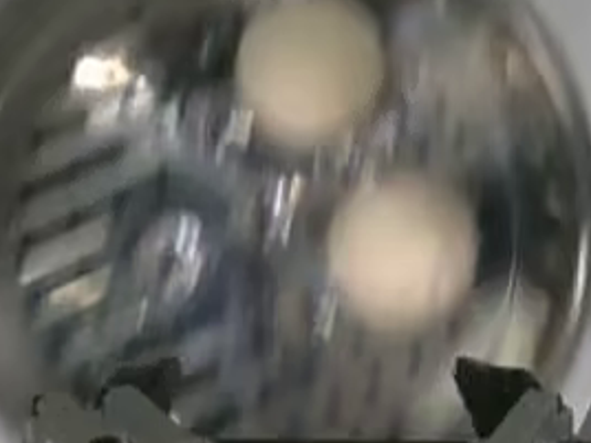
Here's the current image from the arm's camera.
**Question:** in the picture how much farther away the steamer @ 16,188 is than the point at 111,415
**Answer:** Around 7.0 inches

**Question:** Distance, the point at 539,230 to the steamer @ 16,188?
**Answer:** Around 9.7 inches

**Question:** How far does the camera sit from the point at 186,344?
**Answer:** Around 13.8 inches

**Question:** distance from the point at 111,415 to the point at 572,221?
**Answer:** Around 9.3 inches

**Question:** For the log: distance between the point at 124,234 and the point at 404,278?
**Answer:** Around 5.4 inches

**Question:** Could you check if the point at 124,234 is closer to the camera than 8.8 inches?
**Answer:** Nope

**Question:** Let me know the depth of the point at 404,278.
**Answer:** Around 13.8 inches

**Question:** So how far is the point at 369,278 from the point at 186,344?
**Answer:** Around 3.7 inches

